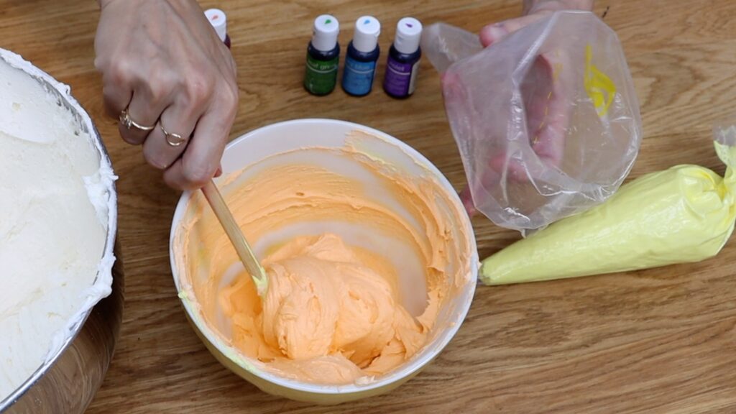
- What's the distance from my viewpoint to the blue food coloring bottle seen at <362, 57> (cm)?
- It's about 85.9 cm away.
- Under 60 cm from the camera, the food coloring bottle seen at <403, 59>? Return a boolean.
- false
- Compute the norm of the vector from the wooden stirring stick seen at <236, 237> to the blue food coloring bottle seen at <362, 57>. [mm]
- Around 206 mm, point to point.
